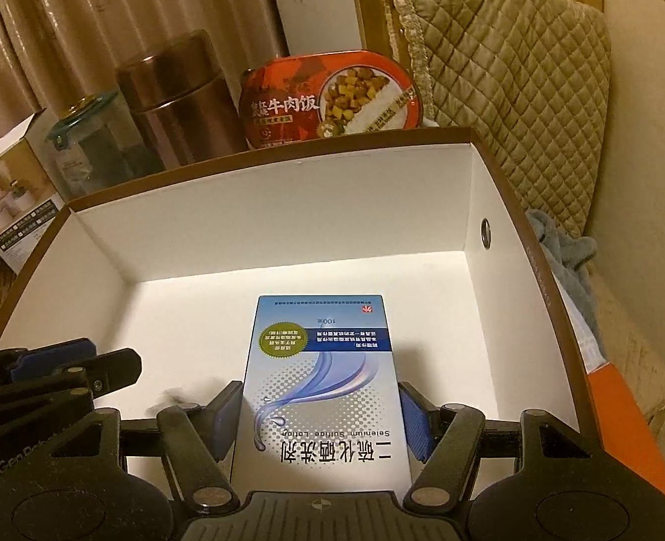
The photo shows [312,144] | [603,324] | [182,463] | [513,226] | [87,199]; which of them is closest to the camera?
[182,463]

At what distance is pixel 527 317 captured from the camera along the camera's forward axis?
0.535 ft

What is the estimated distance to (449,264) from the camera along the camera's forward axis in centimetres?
29.7

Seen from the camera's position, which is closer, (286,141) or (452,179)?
(452,179)

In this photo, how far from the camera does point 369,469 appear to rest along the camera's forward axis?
10.3 cm

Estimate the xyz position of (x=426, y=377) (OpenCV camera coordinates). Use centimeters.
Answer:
(6.4, 7.1, 23.9)

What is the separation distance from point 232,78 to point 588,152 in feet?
3.685

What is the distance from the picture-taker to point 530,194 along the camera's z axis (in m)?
0.591

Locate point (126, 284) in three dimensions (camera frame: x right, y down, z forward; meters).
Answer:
(-0.217, 0.011, 0.350)

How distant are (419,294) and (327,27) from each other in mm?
553

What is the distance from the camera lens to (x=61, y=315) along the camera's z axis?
0.254m

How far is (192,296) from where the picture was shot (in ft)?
1.064

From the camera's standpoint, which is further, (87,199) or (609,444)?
(87,199)

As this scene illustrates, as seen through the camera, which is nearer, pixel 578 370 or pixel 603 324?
pixel 578 370

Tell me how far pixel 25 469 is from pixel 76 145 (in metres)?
0.411

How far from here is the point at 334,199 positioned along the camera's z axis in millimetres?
269

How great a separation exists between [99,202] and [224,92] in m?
0.179

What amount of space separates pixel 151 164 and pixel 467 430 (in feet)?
1.511

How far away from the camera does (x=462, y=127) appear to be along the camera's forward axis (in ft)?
0.732

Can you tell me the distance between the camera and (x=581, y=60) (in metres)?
0.432

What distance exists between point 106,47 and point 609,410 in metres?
1.528

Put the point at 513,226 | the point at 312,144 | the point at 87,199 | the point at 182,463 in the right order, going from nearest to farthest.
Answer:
the point at 182,463, the point at 513,226, the point at 312,144, the point at 87,199

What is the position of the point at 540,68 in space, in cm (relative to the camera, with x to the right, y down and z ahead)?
(32.1, -31.9, 44.8)
